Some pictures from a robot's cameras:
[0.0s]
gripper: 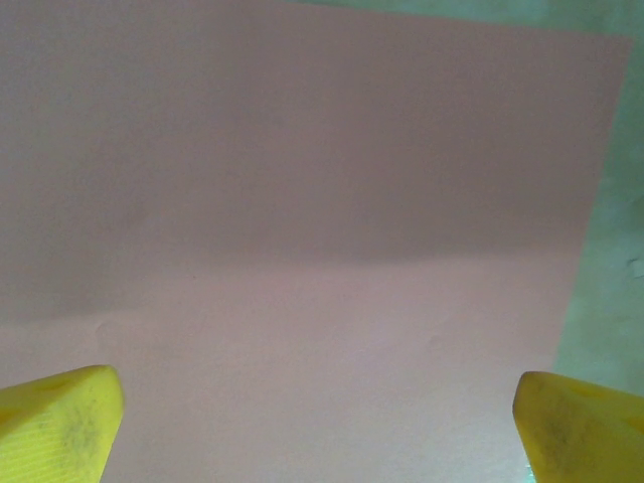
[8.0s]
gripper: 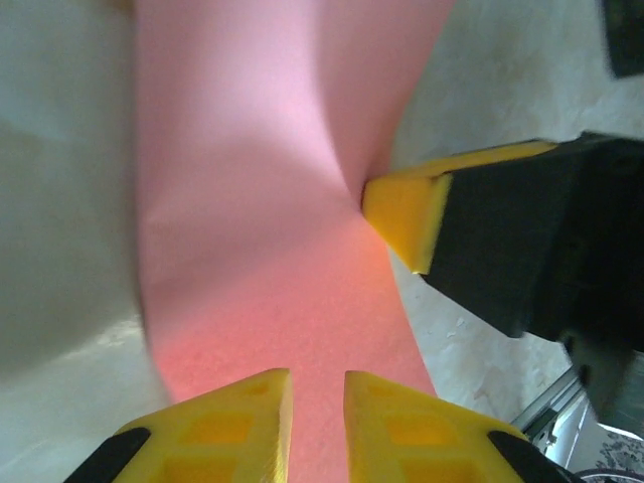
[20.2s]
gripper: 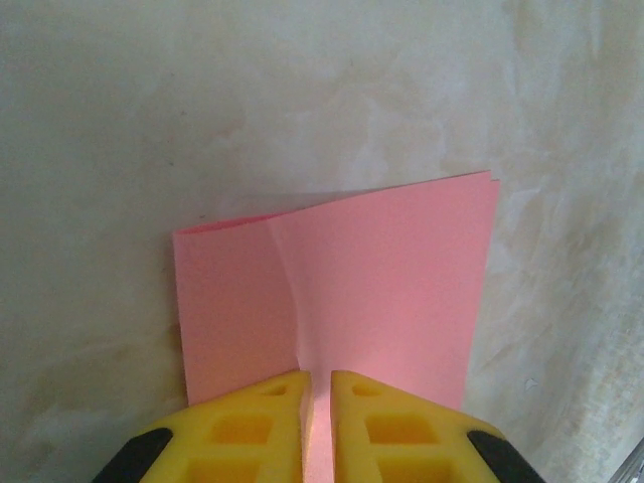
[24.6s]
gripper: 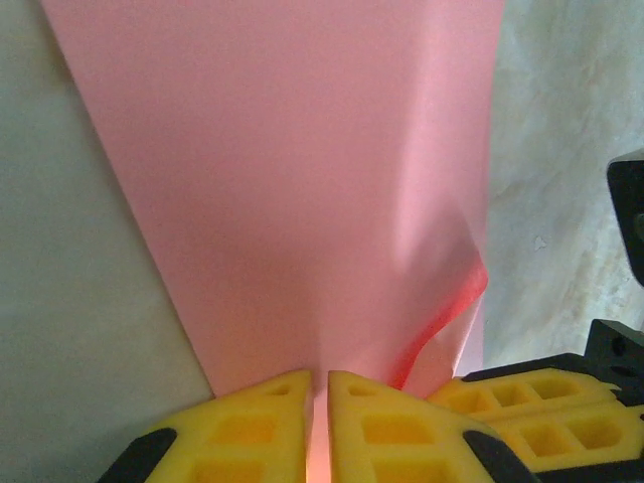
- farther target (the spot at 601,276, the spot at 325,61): the spot at 601,276
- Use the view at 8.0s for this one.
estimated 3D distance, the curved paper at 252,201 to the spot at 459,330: 7 inches
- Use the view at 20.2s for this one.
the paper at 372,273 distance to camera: 4 inches
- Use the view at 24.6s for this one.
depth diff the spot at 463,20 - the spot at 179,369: 1 inch
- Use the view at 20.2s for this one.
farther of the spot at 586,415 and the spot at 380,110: the spot at 586,415
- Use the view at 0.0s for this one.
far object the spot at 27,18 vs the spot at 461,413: the spot at 461,413
